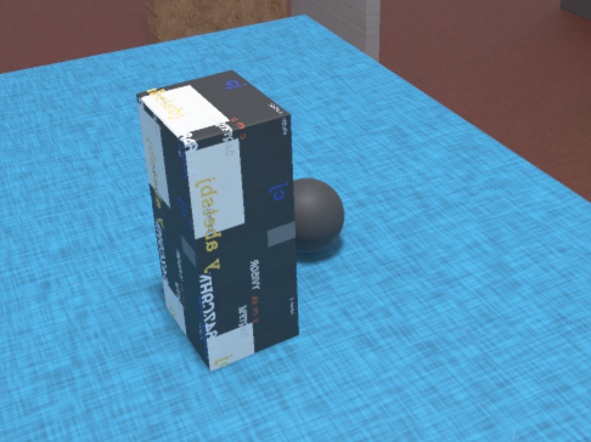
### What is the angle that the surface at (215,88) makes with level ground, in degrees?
Roughly 0 degrees.

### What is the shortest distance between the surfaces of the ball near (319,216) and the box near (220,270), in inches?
Roughly 0.9 inches.

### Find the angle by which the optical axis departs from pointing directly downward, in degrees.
Roughly 56 degrees.

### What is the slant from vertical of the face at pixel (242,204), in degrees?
Roughly 0 degrees.

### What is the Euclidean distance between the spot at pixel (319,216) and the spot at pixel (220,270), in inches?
Roughly 3.7 inches.

